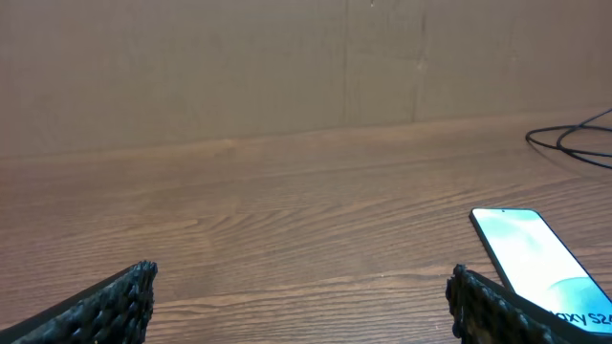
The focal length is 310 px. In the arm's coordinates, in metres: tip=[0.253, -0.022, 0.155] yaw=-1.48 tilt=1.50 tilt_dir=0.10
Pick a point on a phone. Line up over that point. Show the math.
Phone: at (540, 270)
Spot straight below the gripper: below the picture
Offset right in the picture ~ 0.216 m
Offset up in the picture ~ 0.141 m
Picture right, in the arm's axes = (cos(yaw), sin(yaw)) = (cos(-1.48), sin(-1.48)) = (0.091, -0.996)
Picture up, in the arm's axes = (-sin(yaw), cos(yaw)) = (0.996, 0.091)
Move = offset right * picture right + offset up * picture up = 0.216 * (0.091, -0.996) + 0.141 * (0.996, 0.091) = (0.160, -0.202) m
New position = tip + move = (0.253, -0.022) + (0.160, -0.202) = (0.413, -0.224) m
Distance to move = sqrt(0.160**2 + (-0.202)**2) = 0.258 m
Lined up before moving (within 0.02 m)? 0.258 >= 0.02, so no
